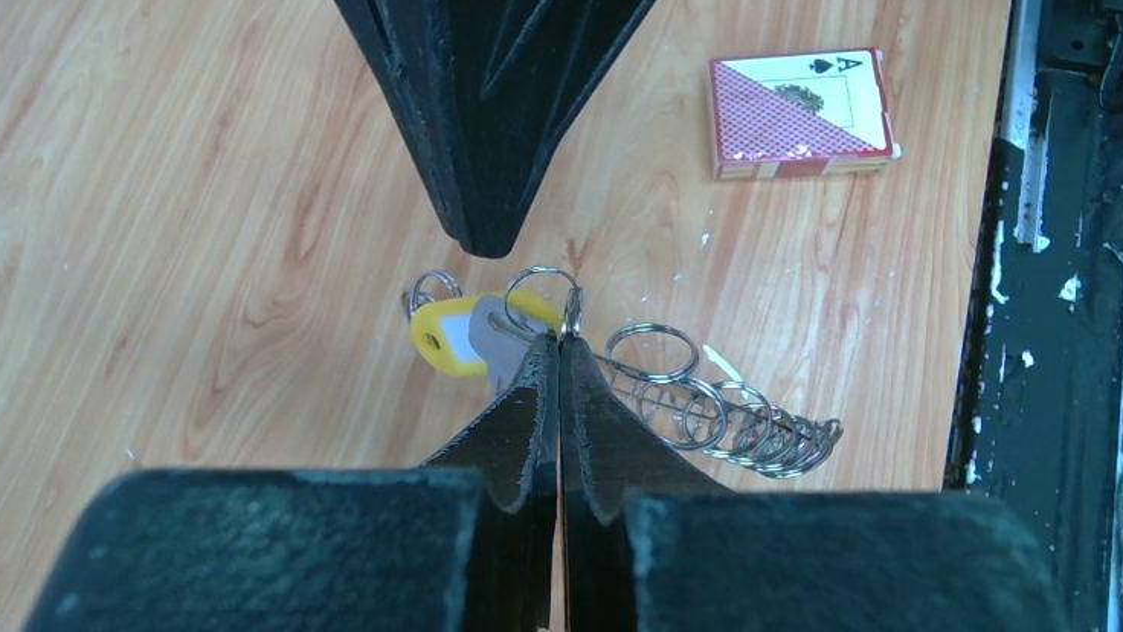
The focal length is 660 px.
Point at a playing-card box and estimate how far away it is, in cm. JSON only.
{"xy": [800, 104], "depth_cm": 35.2}
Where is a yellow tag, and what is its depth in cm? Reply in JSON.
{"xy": [440, 319], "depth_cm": 17.1}
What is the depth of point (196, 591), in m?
0.030
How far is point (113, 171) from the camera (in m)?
0.410
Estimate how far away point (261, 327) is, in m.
0.371
